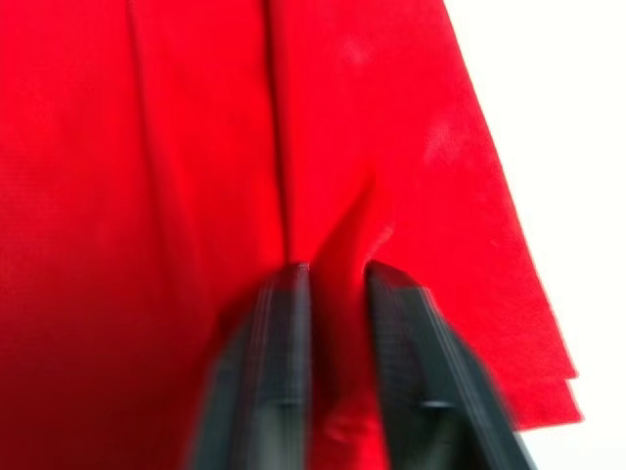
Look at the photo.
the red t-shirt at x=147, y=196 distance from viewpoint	3.8in
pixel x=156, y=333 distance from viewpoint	3.4in
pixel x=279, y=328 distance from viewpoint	2.7in
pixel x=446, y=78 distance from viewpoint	4.8in
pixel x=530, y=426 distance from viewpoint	3.6in
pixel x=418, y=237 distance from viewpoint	4.0in
